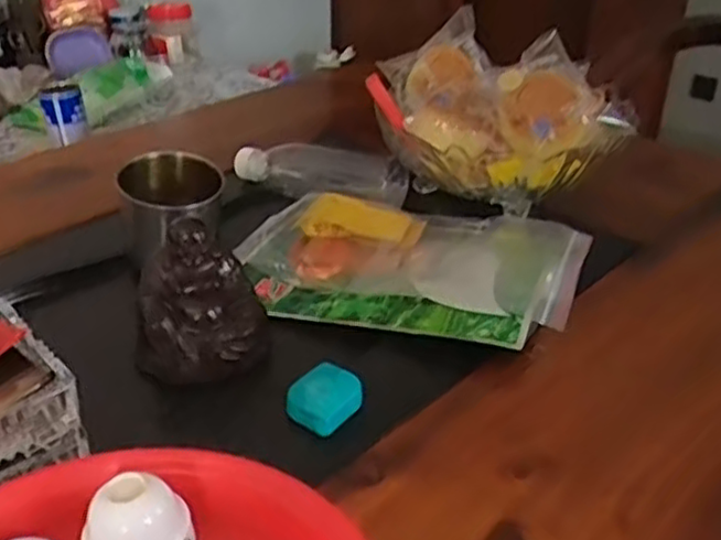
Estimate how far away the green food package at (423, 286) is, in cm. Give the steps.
Endpoints: (234, 249), (574, 295)
Actual span ~ 28.2 cm
Span in pixels = sqrt((574 - 234)**2 + (295 - 249)**2) = 343 px
Focal length ~ 770 px
Distance from the camera = focal length * actual span / span in pixels = 770 * 28.2 / 343 = 63.3 cm
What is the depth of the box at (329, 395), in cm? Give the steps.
Endpoints: (295, 423), (352, 372)
Actual span ~ 5.0 cm
Span in pixels = sqrt((352 - 295)**2 + (423 - 372)**2) = 76 px
Distance from the camera = focal length * actual span / span in pixels = 770 * 5.0 / 76 = 50.7 cm
